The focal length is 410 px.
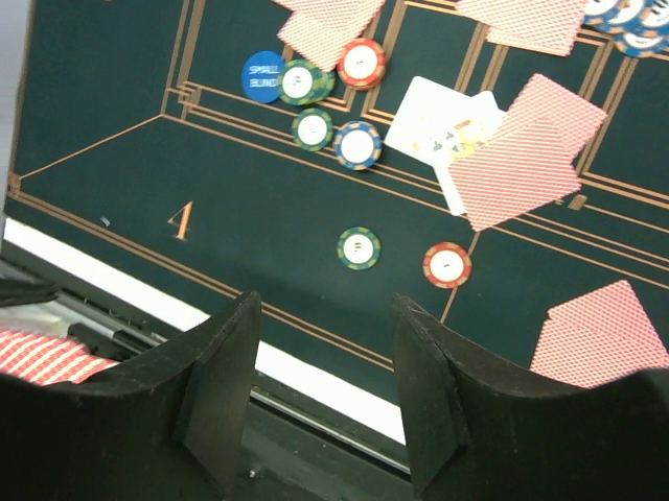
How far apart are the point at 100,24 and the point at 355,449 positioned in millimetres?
536

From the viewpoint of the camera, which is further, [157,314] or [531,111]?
[157,314]

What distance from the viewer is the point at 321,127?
381 millimetres

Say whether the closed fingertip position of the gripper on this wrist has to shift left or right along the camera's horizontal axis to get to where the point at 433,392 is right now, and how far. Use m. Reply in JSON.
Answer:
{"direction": "right", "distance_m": 0.024}

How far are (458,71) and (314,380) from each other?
319 mm

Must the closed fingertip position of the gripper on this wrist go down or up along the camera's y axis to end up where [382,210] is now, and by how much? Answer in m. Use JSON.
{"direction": "up", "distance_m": 0.054}

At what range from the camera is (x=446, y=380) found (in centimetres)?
7.7

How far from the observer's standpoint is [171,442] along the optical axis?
0.211ft

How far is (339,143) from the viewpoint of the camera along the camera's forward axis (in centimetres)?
36.1

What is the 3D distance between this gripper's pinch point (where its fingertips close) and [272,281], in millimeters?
279

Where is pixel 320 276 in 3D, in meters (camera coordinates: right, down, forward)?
(-0.012, 0.026, 0.404)

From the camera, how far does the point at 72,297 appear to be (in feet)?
1.705

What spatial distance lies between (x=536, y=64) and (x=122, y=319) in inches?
20.06

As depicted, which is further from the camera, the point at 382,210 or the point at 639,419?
the point at 382,210

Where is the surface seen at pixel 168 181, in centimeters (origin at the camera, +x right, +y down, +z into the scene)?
(-17.8, -7.4, 44.7)

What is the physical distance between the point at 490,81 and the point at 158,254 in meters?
0.379

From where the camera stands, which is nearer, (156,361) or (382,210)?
(156,361)

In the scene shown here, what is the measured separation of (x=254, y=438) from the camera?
453mm

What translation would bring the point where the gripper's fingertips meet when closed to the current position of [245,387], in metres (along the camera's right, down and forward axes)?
(-0.023, 0.022, -0.029)

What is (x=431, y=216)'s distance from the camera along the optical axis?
363 mm

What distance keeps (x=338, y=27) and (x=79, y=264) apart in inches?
16.16

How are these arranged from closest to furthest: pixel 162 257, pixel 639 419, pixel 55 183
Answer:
1. pixel 639 419
2. pixel 162 257
3. pixel 55 183

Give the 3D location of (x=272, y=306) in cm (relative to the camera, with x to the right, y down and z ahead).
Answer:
(-6.2, 5.9, 42.6)

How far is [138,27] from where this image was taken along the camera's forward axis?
435 mm

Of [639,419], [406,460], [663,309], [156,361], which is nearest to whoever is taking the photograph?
[639,419]

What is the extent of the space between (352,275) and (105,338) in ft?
1.083

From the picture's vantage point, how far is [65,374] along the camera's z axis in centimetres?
21.3
